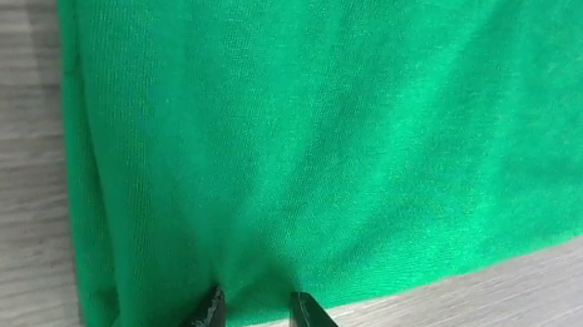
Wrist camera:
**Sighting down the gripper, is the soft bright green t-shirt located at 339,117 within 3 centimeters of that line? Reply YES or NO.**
NO

